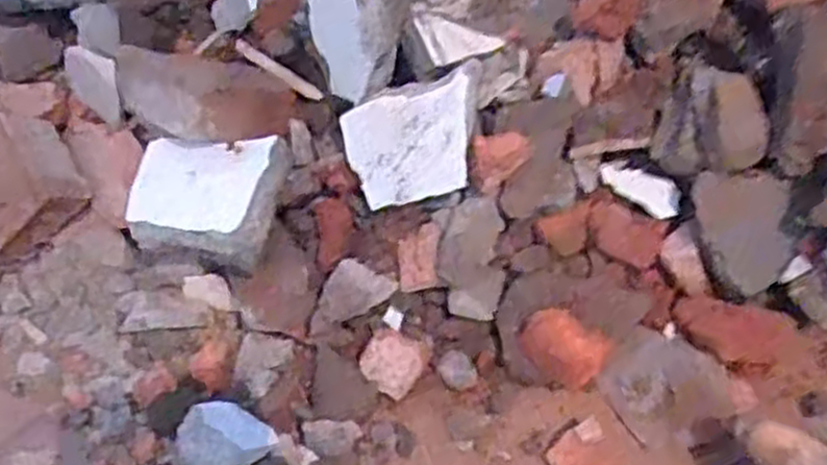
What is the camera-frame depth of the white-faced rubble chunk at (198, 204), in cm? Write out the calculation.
Opposite edges: (126, 204), (277, 204)
Actual size parallel to the image plane: about 10.5 cm
Size in pixels = 277 - 126 = 151 px
Focal length: about 830 px
Depth = focal length * actual size / size in pixels = 830 * 10.5 / 151 = 57.7 cm
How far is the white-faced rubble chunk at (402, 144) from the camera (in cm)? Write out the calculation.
Opposite edges: (339, 123), (481, 71)
Actual size parallel to the image plane: about 11.1 cm
Size in pixels = sqrt((481 - 339)^2 + (123 - 71)^2) = 151 px
Depth = focal length * actual size / size in pixels = 830 * 11.1 / 151 = 61.0 cm
